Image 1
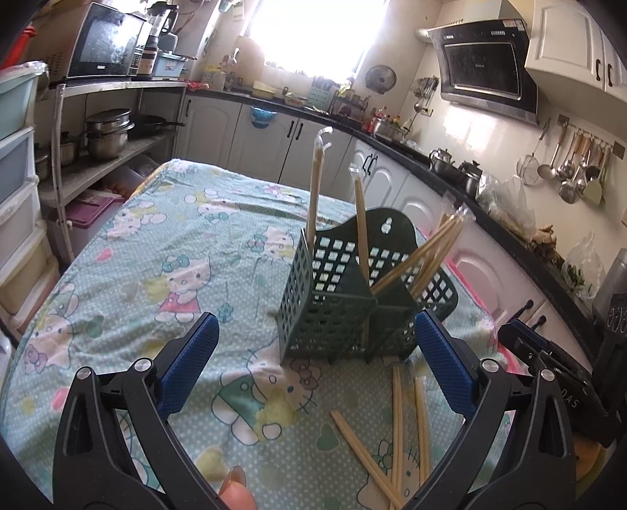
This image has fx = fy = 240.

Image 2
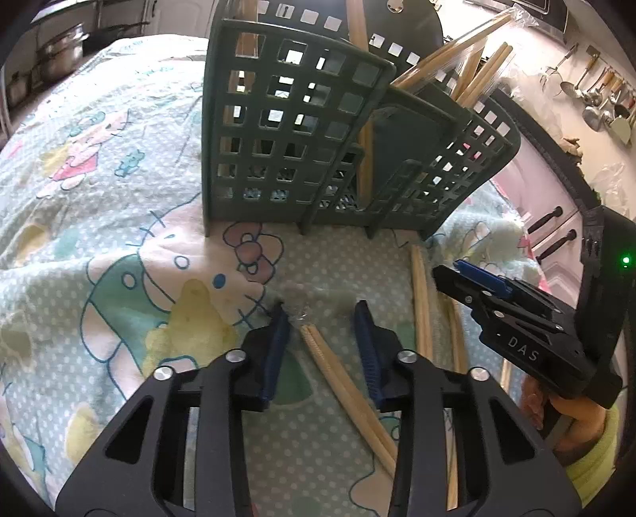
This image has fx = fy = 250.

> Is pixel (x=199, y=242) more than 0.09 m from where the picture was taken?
yes
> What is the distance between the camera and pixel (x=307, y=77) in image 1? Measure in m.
1.761 m
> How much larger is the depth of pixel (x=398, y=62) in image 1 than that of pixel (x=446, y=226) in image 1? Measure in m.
1.437 m
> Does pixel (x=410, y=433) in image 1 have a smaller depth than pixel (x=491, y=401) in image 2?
no
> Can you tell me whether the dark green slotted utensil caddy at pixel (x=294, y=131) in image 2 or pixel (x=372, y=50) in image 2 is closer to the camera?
the dark green slotted utensil caddy at pixel (x=294, y=131) in image 2
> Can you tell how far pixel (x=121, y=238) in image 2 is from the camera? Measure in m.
0.101 m
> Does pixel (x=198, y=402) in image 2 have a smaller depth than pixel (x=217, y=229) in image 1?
yes
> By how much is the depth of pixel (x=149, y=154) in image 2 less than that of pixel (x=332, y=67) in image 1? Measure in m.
1.635 m
